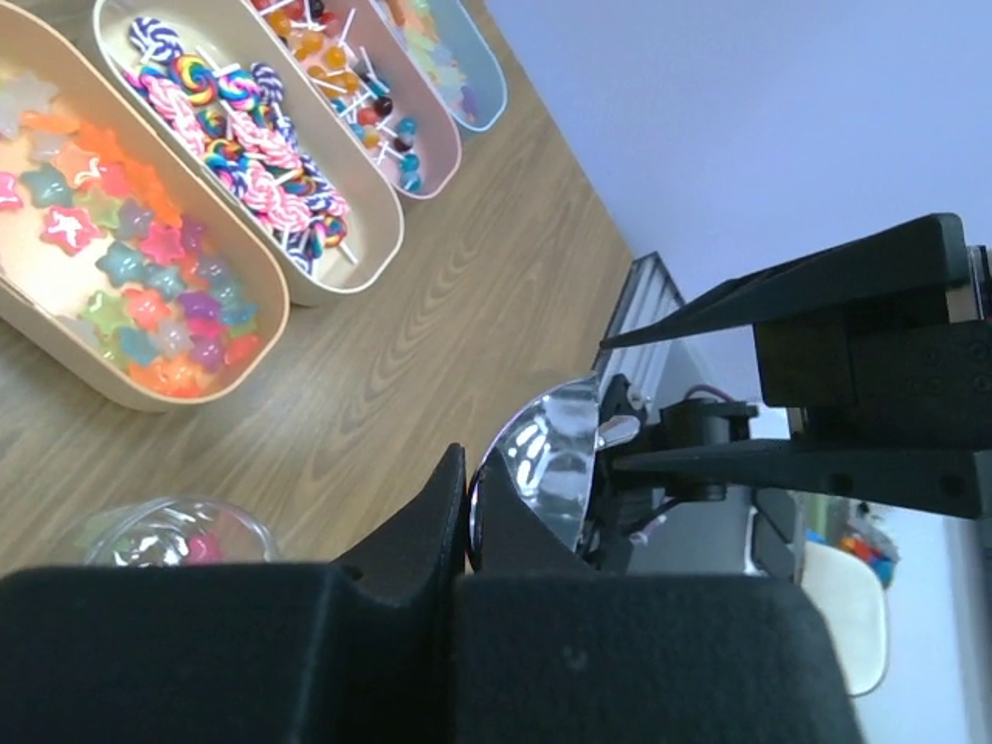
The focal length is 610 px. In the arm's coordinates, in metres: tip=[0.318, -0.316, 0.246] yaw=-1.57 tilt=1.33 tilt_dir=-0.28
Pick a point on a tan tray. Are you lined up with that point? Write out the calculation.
Tan tray: pixel (225, 30)
Where the gripper would land if lowered vertically: (145, 519)
Offset right in the image ~ -0.016 m (measured parallel to the ground, though from here the point appears right of the landing spot)
Offset up in the image ~ 0.276 m
Image right, in the arm's axes = (cos(yaw), sin(yaw)) = (cos(-1.57), sin(-1.57)) = (0.001, -1.000)
Image up, in the arm's axes = (-sin(yaw), cos(yaw)) = (1.000, 0.001)
Move = offset right * image right + offset up * image up = -0.016 * (0.001, -1.000) + 0.276 * (1.000, 0.001) = (0.276, 0.016) m
Target = tip + move = (0.318, -0.316) + (0.276, 0.016) = (0.594, -0.300) m
Distance to move = sqrt(0.276**2 + 0.016**2) = 0.276 m
Lined up (within 0.02 m)? 0.276 >= 0.02, so no
